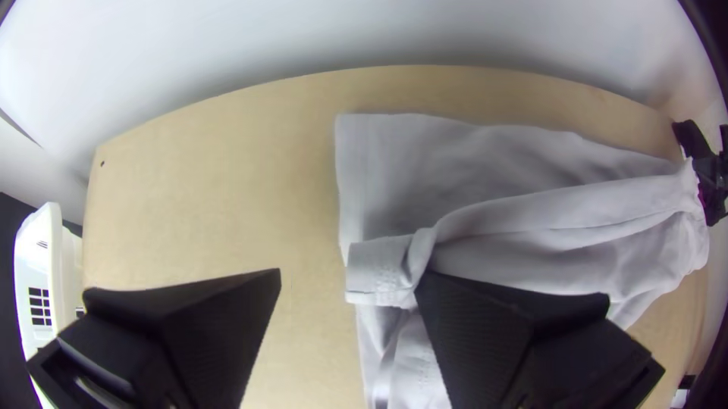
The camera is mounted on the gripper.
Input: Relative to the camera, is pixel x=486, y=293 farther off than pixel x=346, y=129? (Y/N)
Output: N
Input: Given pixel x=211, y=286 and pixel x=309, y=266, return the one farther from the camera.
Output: Pixel x=309, y=266
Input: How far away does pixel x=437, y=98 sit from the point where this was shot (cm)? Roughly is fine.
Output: 17 cm
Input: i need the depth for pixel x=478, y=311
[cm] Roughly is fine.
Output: 6 cm
